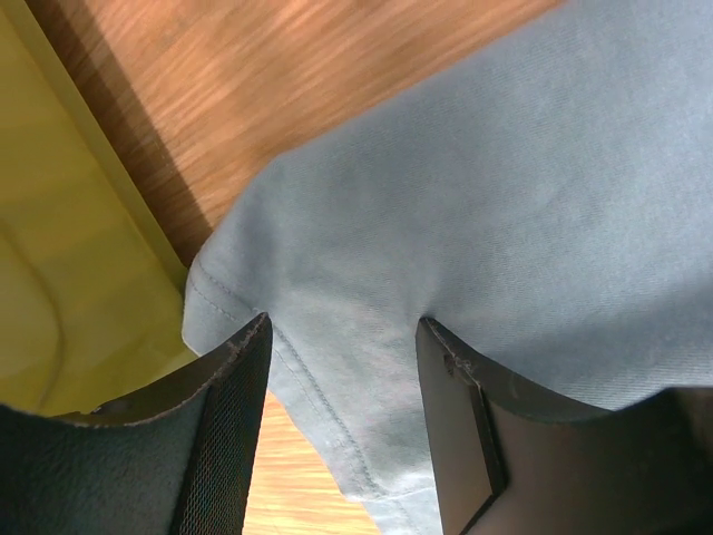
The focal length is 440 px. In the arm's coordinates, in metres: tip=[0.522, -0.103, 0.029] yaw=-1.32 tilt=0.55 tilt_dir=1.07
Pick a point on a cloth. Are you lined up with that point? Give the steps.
Cloth: at (520, 201)
Spot straight below the gripper: (359, 308)
Offset right in the image ≈ 0.047 m
Offset up in the image ≈ 0.047 m
Image right, in the arm's axes = (cos(yaw), sin(yaw)) = (cos(-1.32), sin(-1.32)) = (0.248, -0.969)
Image up, in the arm's axes = (-sin(yaw), cos(yaw)) = (0.969, 0.248)
Move = offset right · image right + offset up · image up = 0.047 · (0.248, -0.969) + 0.047 · (0.969, 0.248) = (0.057, -0.034) m
Goal = tip + move = (0.522, -0.103) + (0.057, -0.034) = (0.579, -0.137) m
Length of the move = √(0.057² + (-0.034)²) = 0.066 m
Lined up (within 0.02 m)? 0.066 ≥ 0.02, so no
